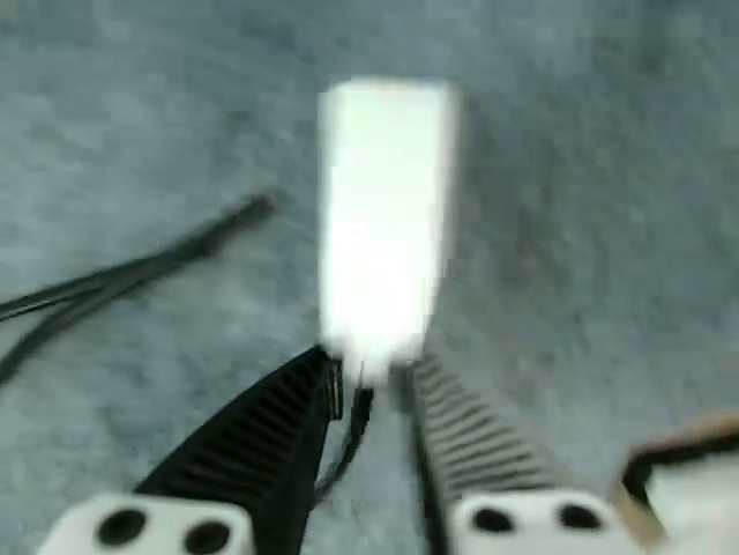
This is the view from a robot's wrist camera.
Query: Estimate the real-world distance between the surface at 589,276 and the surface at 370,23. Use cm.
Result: About 8.8 centimetres.
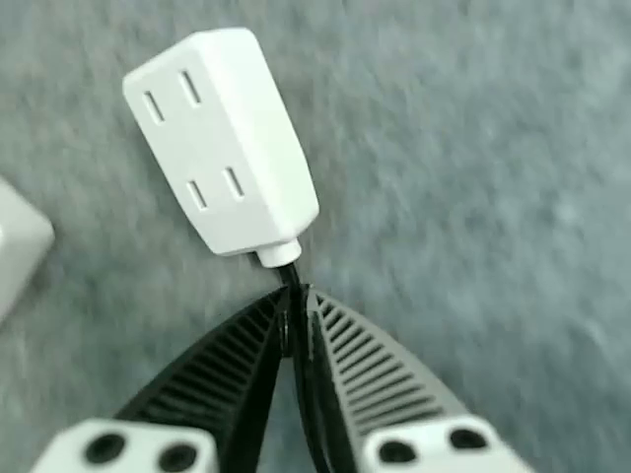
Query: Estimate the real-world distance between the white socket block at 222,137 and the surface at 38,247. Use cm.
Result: About 8.2 centimetres.
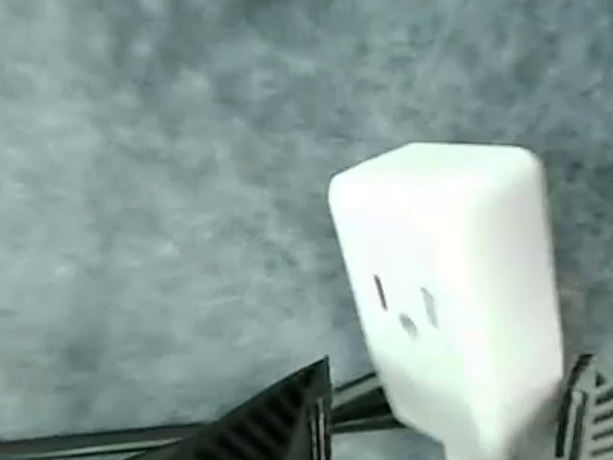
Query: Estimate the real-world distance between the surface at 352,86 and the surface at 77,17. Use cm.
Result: About 5.5 centimetres.
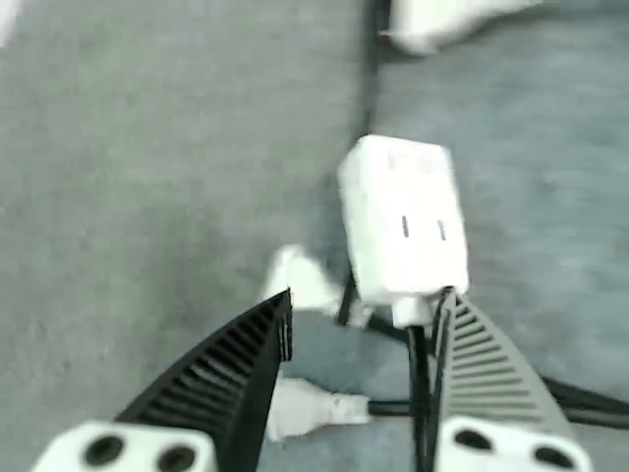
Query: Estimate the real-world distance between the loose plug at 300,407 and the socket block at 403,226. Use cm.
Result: About 8.1 centimetres.
